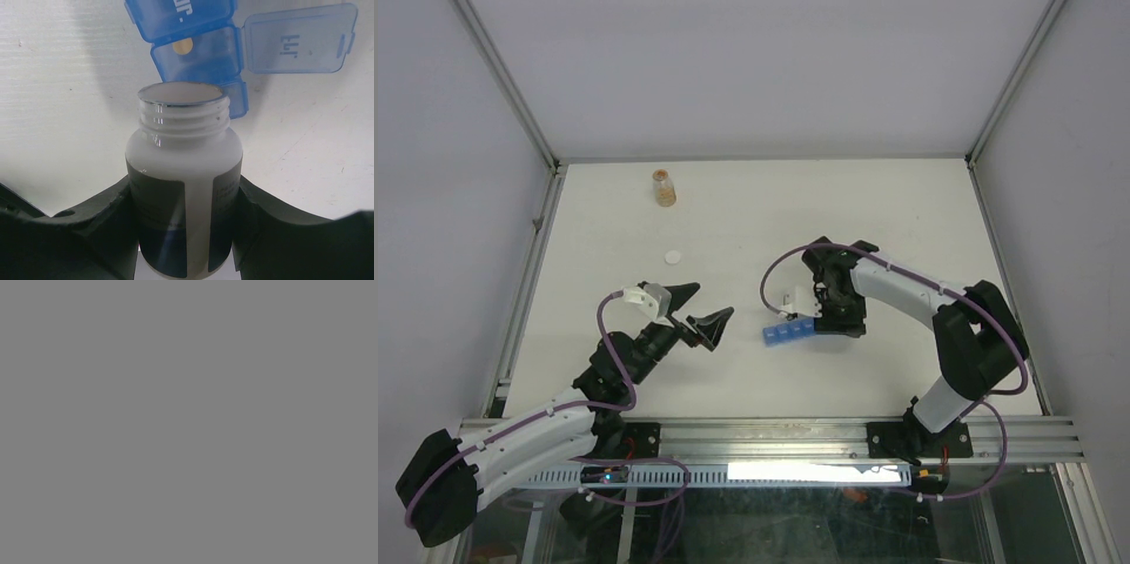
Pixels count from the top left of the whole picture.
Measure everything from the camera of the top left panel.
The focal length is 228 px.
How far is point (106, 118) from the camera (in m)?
0.157
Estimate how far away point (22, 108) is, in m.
0.147
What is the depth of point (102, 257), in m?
0.069
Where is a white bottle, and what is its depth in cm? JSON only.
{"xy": [184, 175], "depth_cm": 8.0}
